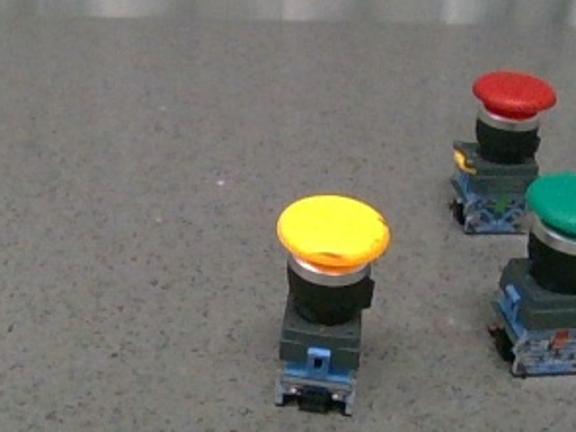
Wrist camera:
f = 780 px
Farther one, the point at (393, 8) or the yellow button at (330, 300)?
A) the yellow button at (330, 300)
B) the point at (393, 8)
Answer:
B) the point at (393, 8)
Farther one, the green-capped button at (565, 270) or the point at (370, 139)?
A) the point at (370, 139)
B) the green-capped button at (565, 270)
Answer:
A) the point at (370, 139)
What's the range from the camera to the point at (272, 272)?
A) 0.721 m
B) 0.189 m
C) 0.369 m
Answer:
C) 0.369 m
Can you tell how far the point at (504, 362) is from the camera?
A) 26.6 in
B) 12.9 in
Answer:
B) 12.9 in
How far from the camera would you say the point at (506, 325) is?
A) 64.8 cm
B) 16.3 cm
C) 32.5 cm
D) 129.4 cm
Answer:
C) 32.5 cm
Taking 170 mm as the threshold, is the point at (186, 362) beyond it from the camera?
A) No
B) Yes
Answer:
B) Yes
